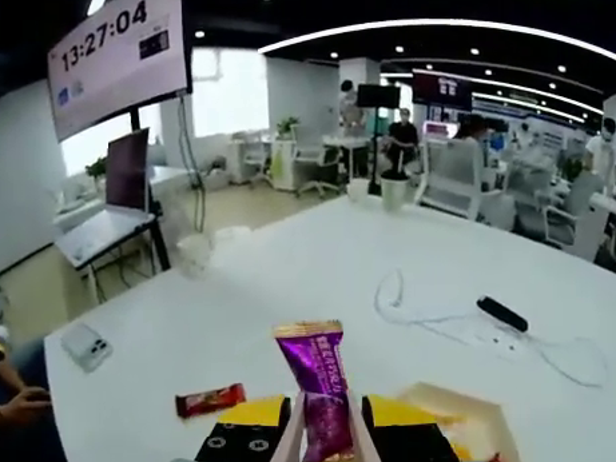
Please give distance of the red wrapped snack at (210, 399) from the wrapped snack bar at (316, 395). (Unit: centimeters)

That's roughly 26.8 cm.

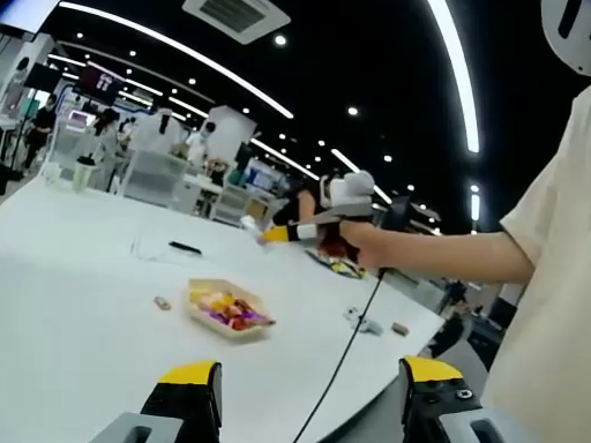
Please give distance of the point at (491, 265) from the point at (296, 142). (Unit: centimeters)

That's roughly 519.2 cm.

